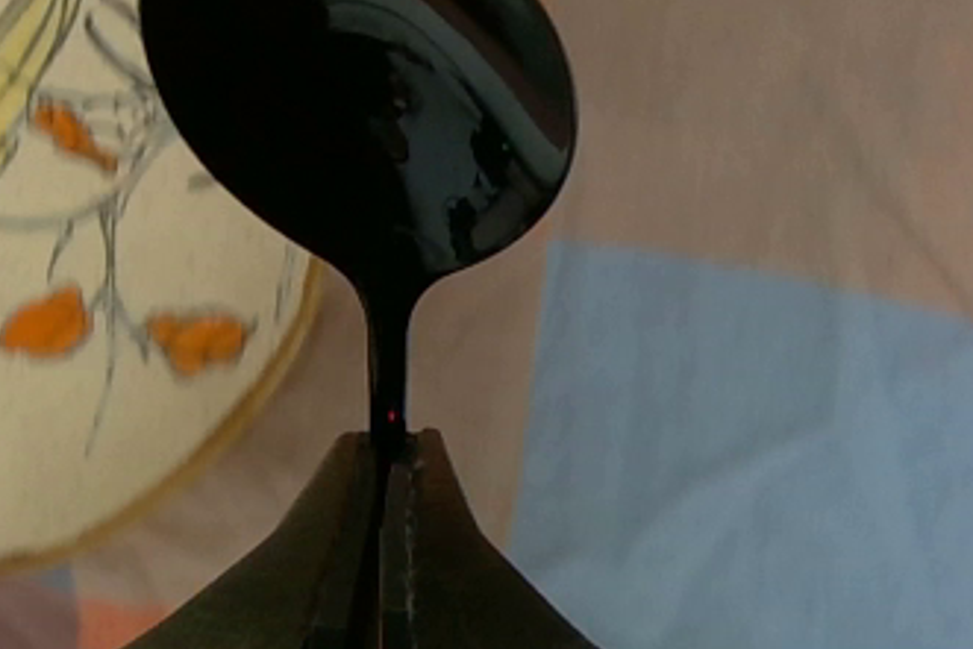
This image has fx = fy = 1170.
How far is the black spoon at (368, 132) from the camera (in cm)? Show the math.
Physical span ≈ 3.9 cm
Edges: (247, 207), (547, 22)
Span in the image = sqrt((547 - 247)^2 + (207 - 22)^2) = 352 px
Depth = focal length * physical span / span in the image = 1170 * 3.9 / 352 = 13.0 cm
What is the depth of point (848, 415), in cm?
20.3
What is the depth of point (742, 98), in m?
0.19
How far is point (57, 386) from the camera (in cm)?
25.1
